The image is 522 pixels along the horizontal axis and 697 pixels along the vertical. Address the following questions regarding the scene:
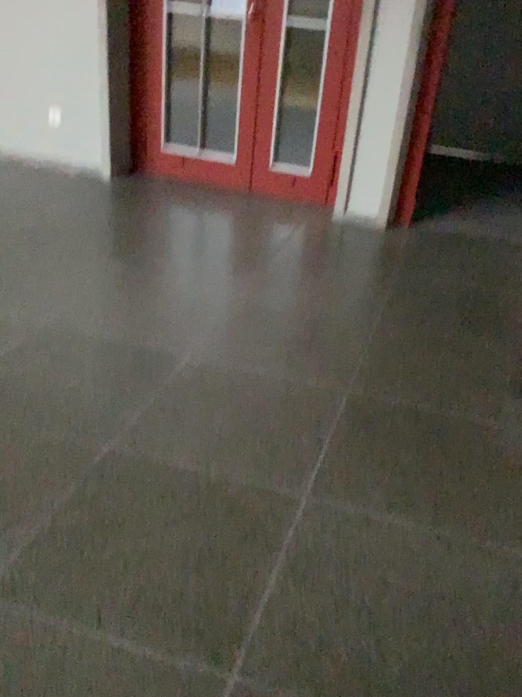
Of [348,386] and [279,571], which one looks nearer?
[279,571]

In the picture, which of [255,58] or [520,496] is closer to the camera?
[520,496]

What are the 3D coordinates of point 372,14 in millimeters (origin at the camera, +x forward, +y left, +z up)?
(4224, -642, 1920)

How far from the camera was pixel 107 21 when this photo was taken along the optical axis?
4658 millimetres

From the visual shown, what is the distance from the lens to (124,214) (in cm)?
434

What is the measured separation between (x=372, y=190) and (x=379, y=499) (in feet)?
8.88

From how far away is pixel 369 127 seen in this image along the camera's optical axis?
4.40m

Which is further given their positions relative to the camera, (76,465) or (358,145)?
(358,145)

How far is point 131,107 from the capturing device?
4.98 meters

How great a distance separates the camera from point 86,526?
2.02 m

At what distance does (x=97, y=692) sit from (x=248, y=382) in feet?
4.53

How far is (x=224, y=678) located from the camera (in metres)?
1.64

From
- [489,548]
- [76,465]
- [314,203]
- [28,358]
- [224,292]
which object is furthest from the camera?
[314,203]

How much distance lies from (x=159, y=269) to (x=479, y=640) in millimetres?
2423

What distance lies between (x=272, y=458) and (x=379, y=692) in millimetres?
886

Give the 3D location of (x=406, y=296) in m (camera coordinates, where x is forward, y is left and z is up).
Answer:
(3.62, -0.73, 0.26)

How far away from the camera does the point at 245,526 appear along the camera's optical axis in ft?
6.84

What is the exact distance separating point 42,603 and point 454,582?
1.08 meters

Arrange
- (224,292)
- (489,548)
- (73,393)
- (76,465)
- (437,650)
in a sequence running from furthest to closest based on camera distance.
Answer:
(224,292)
(73,393)
(76,465)
(489,548)
(437,650)

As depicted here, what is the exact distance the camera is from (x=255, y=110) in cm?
479

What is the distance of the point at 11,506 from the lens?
2077 mm

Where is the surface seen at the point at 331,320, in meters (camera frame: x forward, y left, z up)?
(3.30, -0.32, 0.13)

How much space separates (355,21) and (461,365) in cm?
238
